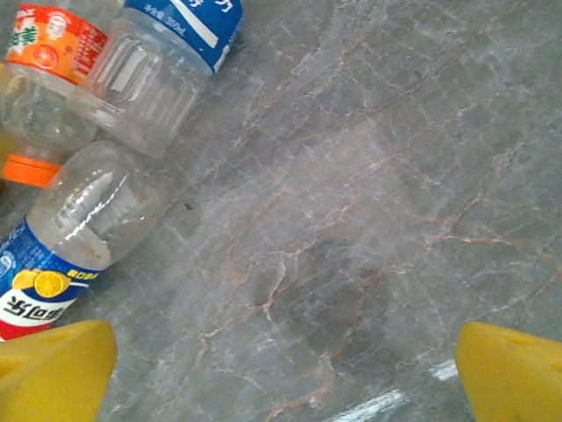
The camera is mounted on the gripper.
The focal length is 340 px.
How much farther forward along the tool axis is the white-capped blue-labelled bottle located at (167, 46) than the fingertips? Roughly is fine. Roughly 6 inches.
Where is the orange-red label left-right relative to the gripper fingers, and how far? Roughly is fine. My estimate is 6 inches left.
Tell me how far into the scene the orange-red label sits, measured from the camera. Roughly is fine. The camera is 8 inches from the orange-red label.
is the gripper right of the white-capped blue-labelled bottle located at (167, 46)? yep
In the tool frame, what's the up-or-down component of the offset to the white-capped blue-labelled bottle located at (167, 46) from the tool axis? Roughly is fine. Go 3 inches up.
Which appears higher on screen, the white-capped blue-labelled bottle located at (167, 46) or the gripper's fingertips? The white-capped blue-labelled bottle located at (167, 46) is higher in the frame.
